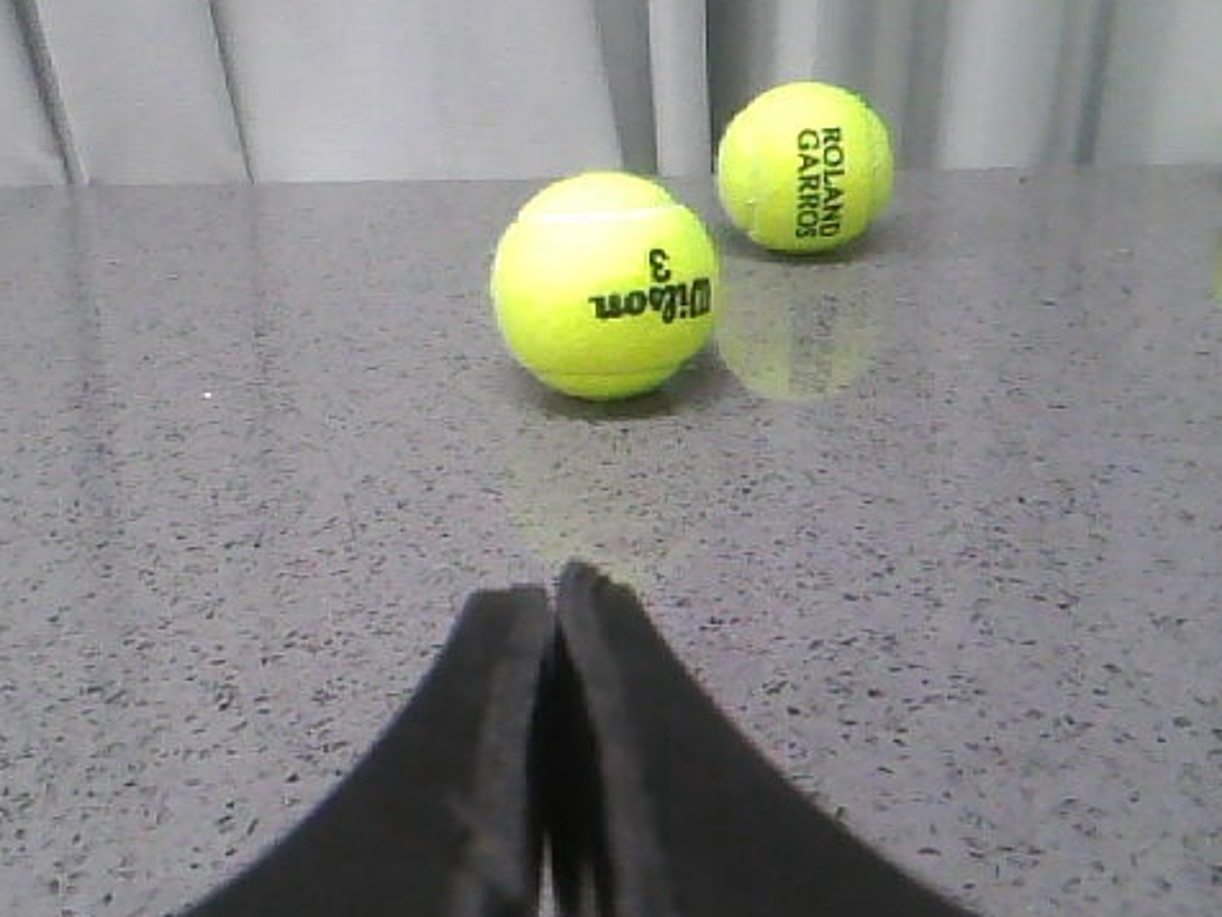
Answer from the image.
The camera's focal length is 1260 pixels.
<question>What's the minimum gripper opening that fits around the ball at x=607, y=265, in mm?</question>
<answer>65 millimeters, roughly.</answer>
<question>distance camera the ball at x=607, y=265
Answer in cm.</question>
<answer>I'd say 34.7 centimeters.</answer>
